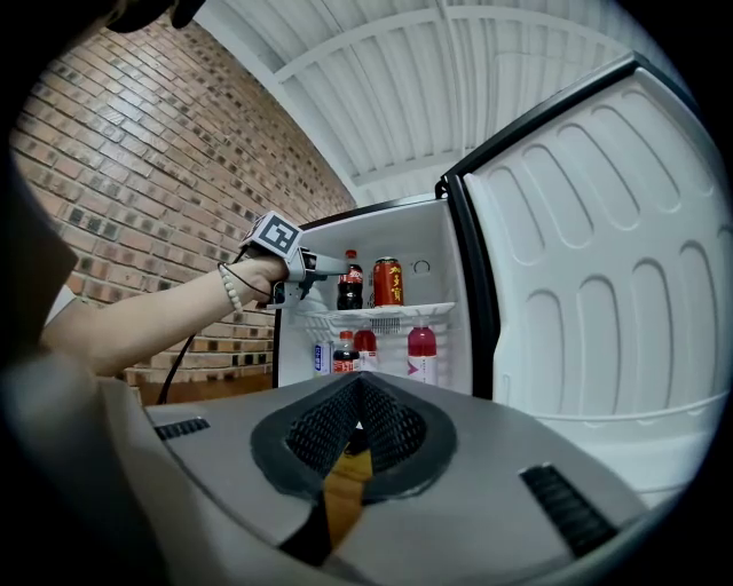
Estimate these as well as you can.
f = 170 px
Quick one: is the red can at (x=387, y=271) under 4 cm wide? no
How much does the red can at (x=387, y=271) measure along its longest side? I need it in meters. Maybe 0.104 m.
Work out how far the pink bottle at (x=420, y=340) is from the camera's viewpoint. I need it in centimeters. Maybe 35.7 cm.
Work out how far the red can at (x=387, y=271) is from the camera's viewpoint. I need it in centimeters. Looks like 37.0 cm.
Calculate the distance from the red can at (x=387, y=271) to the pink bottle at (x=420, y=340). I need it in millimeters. Approximately 166 mm.
